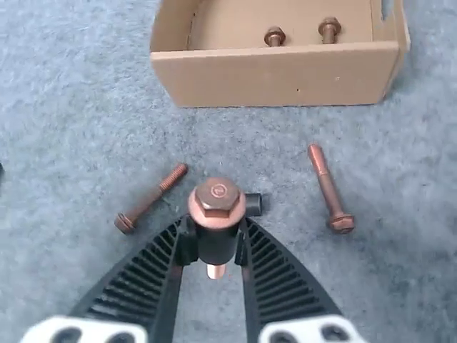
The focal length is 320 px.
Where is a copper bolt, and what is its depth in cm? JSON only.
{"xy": [341, 221], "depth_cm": 22.9}
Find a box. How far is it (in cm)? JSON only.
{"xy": [213, 61], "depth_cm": 25.0}
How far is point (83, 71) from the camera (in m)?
0.355
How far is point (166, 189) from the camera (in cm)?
27.3
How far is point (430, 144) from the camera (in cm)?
25.6
